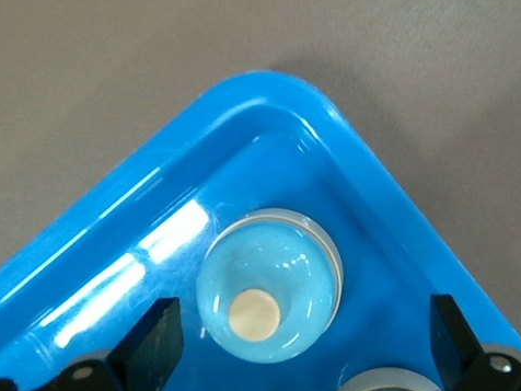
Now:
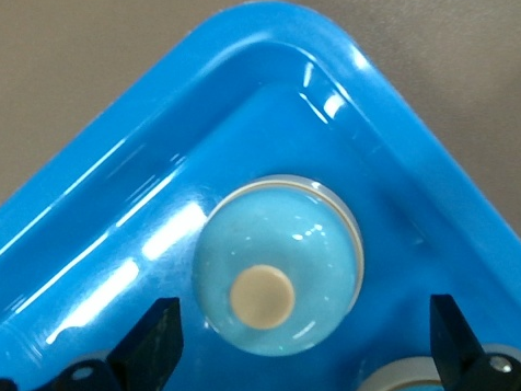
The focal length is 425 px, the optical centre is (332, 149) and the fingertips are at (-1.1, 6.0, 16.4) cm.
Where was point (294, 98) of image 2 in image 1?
[287, 143]
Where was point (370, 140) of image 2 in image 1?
[346, 186]
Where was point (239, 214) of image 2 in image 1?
[238, 244]
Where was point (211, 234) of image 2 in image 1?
[213, 261]
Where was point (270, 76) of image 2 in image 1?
[267, 126]
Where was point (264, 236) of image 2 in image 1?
[258, 264]
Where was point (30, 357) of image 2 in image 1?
[42, 360]
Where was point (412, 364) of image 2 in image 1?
[382, 373]
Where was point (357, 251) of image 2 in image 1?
[336, 275]
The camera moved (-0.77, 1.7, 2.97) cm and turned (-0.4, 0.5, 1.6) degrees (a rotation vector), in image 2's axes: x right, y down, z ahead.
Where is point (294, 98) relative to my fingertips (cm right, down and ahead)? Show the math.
In image 1: (287, 143)
Lens distortion: small
Corrected for the turn = (287, 143) rotated by (0.4, -0.5, -1.6) degrees = (283, 141)
Shift in y = 141 - 98 = 43 px
Pixels from centre = 141 - 149 = -8 px
Depth = (focal length × move down - pixels from centre × move ahead) / shift = (425 × 1.7 - (-8) × 2.97) / 43 = (722.5 - (-23.76)) / 43 = 746.26 / 43 = 17.4 cm
Right of the camera = (x - centre x) × depth / focal length = (294 - 332) × 17.4 / 425 = -1.6 cm
Down from the camera = (y - centre y) × depth / focal length = (98 - 149) × 17.4 / 425 = -2.1 cm
From the fingertips = (right, down, depth) - fingertips = (-1.6, -2.1, 17.4) - (-1.1, 6.0, 16.4) = (-0.5, -8.1, 1.0) cm
Between the fingers? no
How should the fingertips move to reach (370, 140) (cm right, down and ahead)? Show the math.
In image 1: (346, 186)
Lens distortion: small
Corrected for the turn = (346, 186) rotated by (0.4, -0.5, -1.6) degrees = (343, 183)
Shift in y = 183 - 140 = 43 px
Pixels from centre = 183 - 149 = 34 px
Depth = (focal length × move down - pixels from centre × move ahead) / shift = (425 × 1.7 - 34 × 2.97) / 43 = (722.5 - 100.98) / 43 = 621.52 / 43 = 14.5 cm
Right of the camera = (x - centre x) × depth / focal length = (370 - 332) × 14.5 / 425 = 1.3 cm
Down from the camera = (y - centre y) × depth / focal length = (140 - 149) × 14.5 / 425 = -0.3 cm
From the fingertips = (right, down, depth) - fingertips = (1.3, -0.3, 14.5) - (-1.1, 6.0, 16.4) = (2.4, -6.3, -1.9) cm
Between the fingers? no
